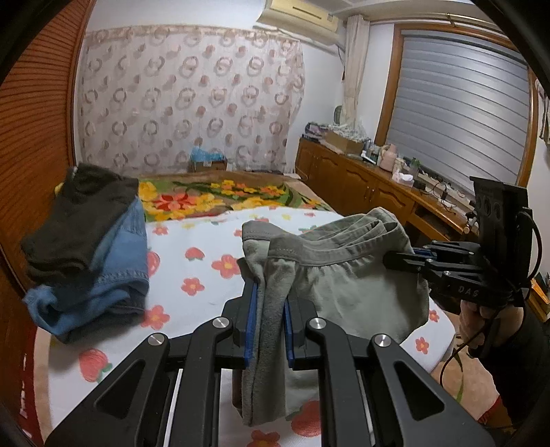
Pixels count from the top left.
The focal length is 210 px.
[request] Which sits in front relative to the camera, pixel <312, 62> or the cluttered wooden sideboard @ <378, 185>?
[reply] the cluttered wooden sideboard @ <378, 185>
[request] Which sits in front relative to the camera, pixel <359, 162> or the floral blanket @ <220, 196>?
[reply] the floral blanket @ <220, 196>
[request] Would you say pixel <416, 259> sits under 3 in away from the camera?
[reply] no
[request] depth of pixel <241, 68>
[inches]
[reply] 61.9 in
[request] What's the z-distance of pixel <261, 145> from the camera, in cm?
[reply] 209.5 cm
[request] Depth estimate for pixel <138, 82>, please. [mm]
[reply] 1268 mm
